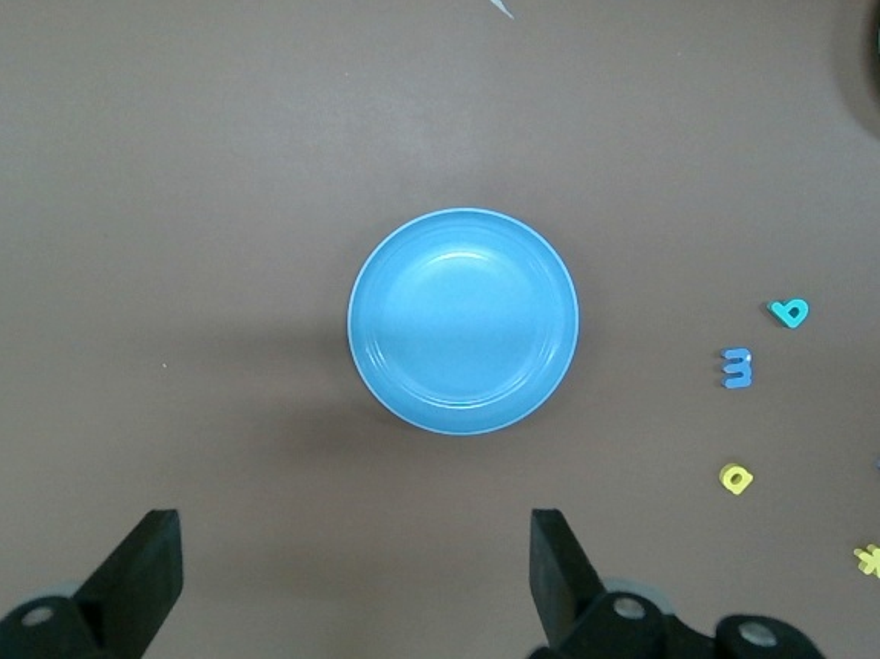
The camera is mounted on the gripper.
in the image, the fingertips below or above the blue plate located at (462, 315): below
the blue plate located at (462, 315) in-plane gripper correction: right: 70 millimeters; up: 15 millimeters
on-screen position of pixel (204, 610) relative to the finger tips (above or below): below
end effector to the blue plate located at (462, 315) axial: 365 millimeters
